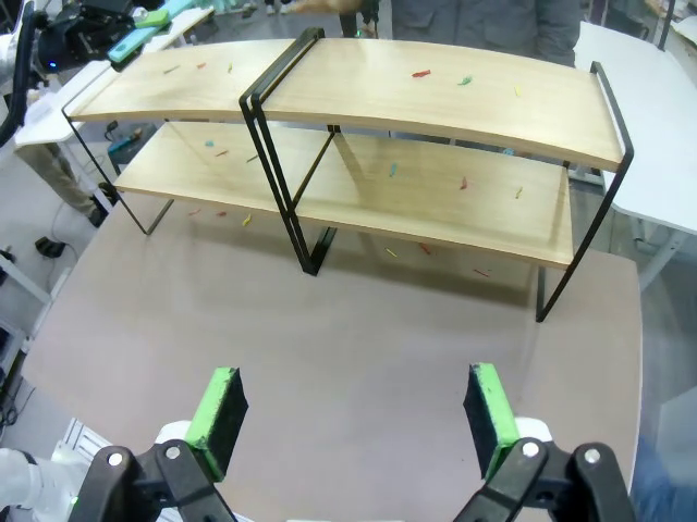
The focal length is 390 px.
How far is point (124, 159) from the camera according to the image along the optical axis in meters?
1.901

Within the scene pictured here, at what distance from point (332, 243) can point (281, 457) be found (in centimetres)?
38.7

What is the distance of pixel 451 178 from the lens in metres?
0.563

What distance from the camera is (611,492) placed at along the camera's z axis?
64 mm

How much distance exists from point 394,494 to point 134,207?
841 mm

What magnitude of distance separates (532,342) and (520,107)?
0.371m

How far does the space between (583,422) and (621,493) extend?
1.801 ft

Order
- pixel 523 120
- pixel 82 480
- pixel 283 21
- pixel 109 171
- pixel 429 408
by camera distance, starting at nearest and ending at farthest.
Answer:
1. pixel 523 120
2. pixel 429 408
3. pixel 82 480
4. pixel 109 171
5. pixel 283 21

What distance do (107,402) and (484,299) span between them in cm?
69.4

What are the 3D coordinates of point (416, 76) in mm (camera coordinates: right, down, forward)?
(78, -221, 413)

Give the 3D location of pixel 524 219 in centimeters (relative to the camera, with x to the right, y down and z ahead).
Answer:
(24.3, -6.8, 50.6)

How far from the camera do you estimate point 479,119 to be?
36.0cm

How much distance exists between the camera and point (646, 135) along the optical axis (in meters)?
0.787

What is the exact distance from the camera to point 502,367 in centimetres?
56.0

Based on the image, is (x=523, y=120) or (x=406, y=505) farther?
(x=406, y=505)

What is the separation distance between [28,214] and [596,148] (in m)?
3.266

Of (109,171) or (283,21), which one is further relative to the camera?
(283,21)

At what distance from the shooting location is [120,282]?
0.742m

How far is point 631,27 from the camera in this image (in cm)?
184.6

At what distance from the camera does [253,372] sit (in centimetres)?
60.8

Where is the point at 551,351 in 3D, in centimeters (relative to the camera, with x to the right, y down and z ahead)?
(32.1, 13.2, 56.0)

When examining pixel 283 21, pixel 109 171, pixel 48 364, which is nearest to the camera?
pixel 48 364

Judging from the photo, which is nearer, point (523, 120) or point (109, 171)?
point (523, 120)
